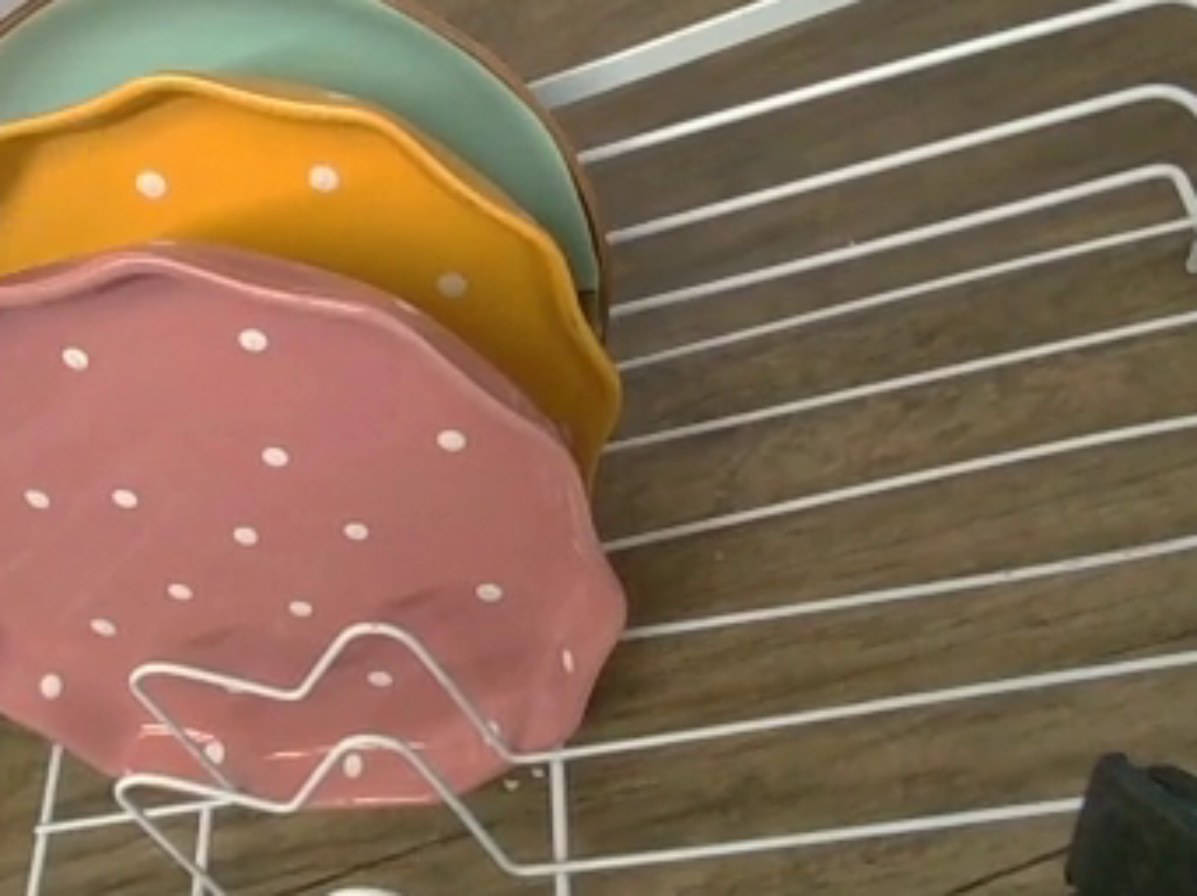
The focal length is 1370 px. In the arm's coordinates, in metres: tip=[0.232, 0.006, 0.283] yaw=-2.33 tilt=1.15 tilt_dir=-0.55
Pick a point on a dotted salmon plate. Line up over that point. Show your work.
Dotted salmon plate: at (208, 460)
Where the gripper would land: below the picture
Gap right in the picture: about -0.123 m
Gap up in the picture: about 0.152 m
Picture right, in the arm's axes = (cos(yaw), sin(yaw)) = (cos(-2.33), sin(-2.33)) = (-0.688, -0.725)
Picture up, in the arm's axes = (-sin(yaw), cos(yaw)) = (0.725, -0.688)
Move = gap right * picture right + gap up * picture up = -0.123 * (-0.688, -0.725) + 0.152 * (0.725, -0.688) = (0.195, -0.015) m
New position = tip + move = (0.232, 0.006) + (0.195, -0.015) = (0.427, -0.009) m
Length of the move = sqrt(0.195^2 + (-0.015)^2) = 0.196 m
Lined up to begin with (within 0.02 m)? 0.196 >= 0.02, so no
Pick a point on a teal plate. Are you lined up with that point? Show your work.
Teal plate: at (218, 15)
Where the gripper would land: below the picture
Gap right in the picture: about -0.096 m
Gap up in the picture: about 0.241 m
Picture right, in the arm's axes = (cos(yaw), sin(yaw)) = (cos(-2.33), sin(-2.33)) = (-0.688, -0.725)
Picture up, in the arm's axes = (-sin(yaw), cos(yaw)) = (0.725, -0.688)
Move = gap right * picture right + gap up * picture up = -0.096 * (-0.688, -0.725) + 0.241 * (0.725, -0.688) = (0.241, -0.096) m
New position = tip + move = (0.232, 0.006) + (0.241, -0.096) = (0.473, -0.090) m
Length of the move = sqrt(0.241^2 + (-0.096)^2) = 0.259 m
Lined up (within 0.02 m)? 0.259 >= 0.02, so no
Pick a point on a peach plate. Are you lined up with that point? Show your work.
Peach plate: at (320, 180)
Where the gripper would land: below the picture
Gap right in the picture: about -0.084 m
Gap up in the picture: about 0.209 m
Picture right, in the arm's axes = (cos(yaw), sin(yaw)) = (cos(-2.33), sin(-2.33)) = (-0.688, -0.725)
Picture up, in the arm's axes = (-sin(yaw), cos(yaw)) = (0.725, -0.688)
Move = gap right * picture right + gap up * picture up = -0.084 * (-0.688, -0.725) + 0.209 * (0.725, -0.688) = (0.209, -0.083) m
New position = tip + move = (0.232, 0.006) + (0.209, -0.083) = (0.441, -0.077) m
Length of the move = sqrt(0.209^2 + (-0.083)^2) = 0.225 m
Lined up (within 0.02 m)? 0.225 >= 0.02, so no
